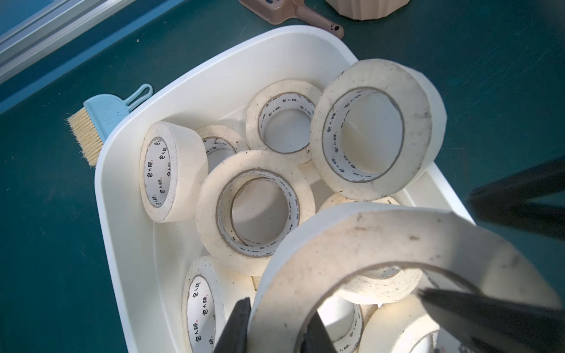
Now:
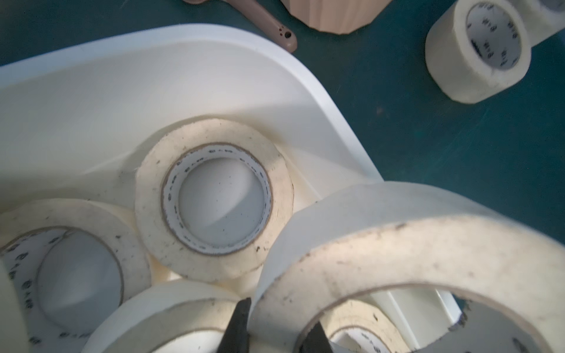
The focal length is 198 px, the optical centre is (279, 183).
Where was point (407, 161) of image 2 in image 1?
hidden
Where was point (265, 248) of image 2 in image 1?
[311, 150]
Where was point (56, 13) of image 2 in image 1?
[212, 45]
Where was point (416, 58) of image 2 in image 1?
[455, 22]
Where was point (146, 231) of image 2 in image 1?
[250, 139]
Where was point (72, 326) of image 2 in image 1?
hidden
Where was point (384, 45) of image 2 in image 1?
[420, 18]
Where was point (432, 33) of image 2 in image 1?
out of view
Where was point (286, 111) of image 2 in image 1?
[326, 65]
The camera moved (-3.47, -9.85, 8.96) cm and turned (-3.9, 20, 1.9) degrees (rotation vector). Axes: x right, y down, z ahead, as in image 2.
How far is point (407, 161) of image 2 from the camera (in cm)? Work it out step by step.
In image 1: hidden, so can't triangulate
Depth by eye ≈ 22.4 cm
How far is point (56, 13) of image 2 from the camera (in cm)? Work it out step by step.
In image 1: (212, 45)
Lens distortion: small, but non-square pixels can throw off triangulation
Depth by eye ≈ 17.4 cm
